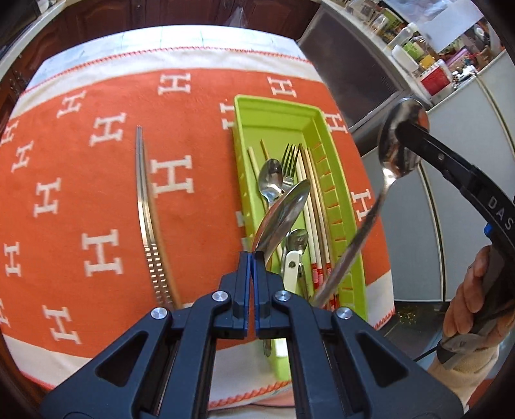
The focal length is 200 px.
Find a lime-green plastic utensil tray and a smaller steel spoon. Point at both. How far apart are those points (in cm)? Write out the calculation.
Lime-green plastic utensil tray: pixel (341, 180), depth ≈ 21.3 cm
Smaller steel spoon: pixel (272, 179), depth ≈ 20.9 cm
Difference in the image plane ≈ 8.1 cm
Depth difference = 21.3 − 20.9 = 0.4 cm
Straight-line distance = √(difference in the image plane² + depth difference²) = √(8.1² + 0.4²) = 8.1 cm
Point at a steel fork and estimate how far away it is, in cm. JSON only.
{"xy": [289, 160], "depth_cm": 24.4}
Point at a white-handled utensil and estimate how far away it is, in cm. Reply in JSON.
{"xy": [294, 270], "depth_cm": 17.2}
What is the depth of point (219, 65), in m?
0.270
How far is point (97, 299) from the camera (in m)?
0.139
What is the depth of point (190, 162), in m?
0.211
